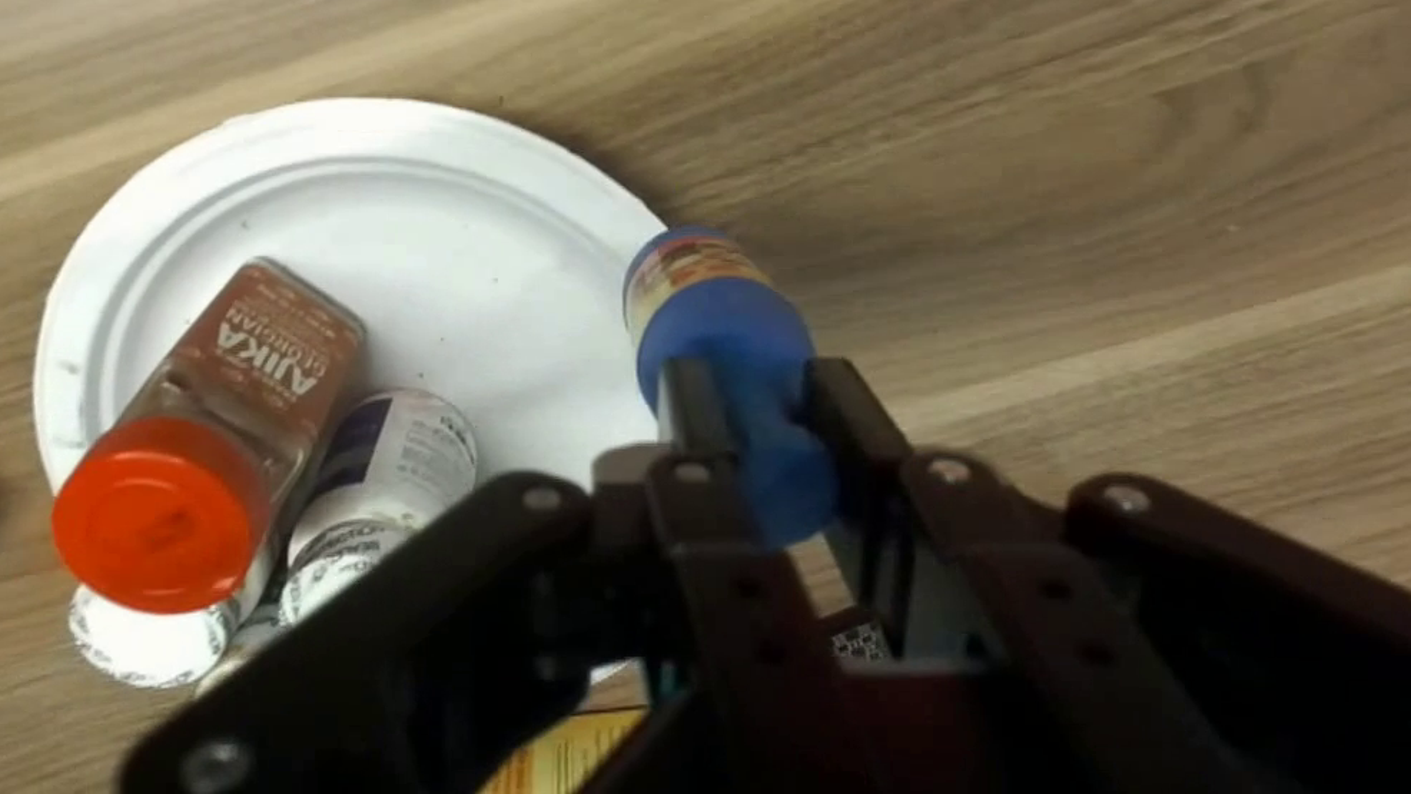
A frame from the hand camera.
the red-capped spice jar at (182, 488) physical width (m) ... 0.043
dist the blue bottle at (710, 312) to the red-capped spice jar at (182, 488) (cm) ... 12.0
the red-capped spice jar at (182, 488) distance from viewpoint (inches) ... 8.8
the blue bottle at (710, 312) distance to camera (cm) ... 18.4
